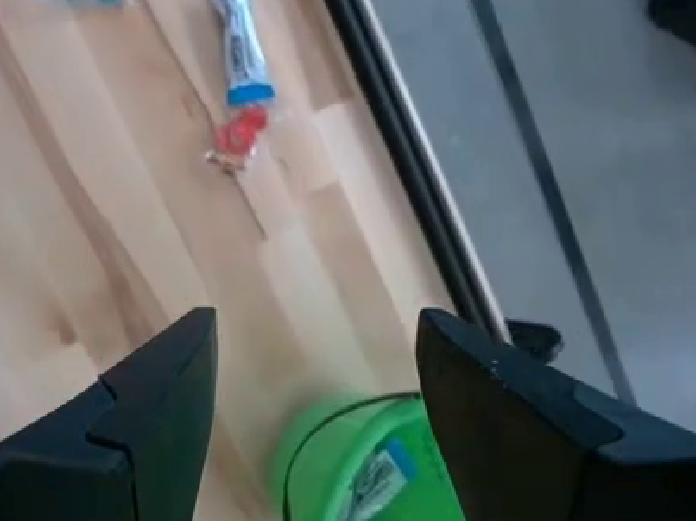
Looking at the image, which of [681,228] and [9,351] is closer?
[9,351]

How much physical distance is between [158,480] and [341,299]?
36.6cm

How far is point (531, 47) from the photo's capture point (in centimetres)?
175.9

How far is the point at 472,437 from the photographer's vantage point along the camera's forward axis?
3.43 inches

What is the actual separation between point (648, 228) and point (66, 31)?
2.052 metres

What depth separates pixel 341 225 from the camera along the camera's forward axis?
17.11 inches

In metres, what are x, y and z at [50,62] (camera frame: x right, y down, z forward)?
(-0.187, -0.125, 0.330)

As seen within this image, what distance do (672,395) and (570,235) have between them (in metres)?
0.708

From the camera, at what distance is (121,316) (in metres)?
0.350

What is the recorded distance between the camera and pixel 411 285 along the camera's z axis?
467mm

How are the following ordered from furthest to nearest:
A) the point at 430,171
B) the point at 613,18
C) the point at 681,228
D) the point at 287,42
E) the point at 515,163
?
1. the point at 681,228
2. the point at 613,18
3. the point at 515,163
4. the point at 430,171
5. the point at 287,42

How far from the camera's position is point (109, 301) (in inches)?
13.65

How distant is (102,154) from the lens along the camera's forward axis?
13.63 inches

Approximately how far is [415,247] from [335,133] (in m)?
0.114

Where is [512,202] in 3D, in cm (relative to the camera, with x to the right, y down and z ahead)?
(46.8, -16.9, 169.6)

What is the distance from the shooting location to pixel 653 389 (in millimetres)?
2000

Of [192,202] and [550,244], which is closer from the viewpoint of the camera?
[192,202]

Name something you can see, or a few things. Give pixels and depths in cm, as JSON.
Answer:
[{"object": "blue-and-white bar", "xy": [234, 38], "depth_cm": 37.4}, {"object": "green bucket", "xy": [325, 454], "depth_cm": 29.9}]
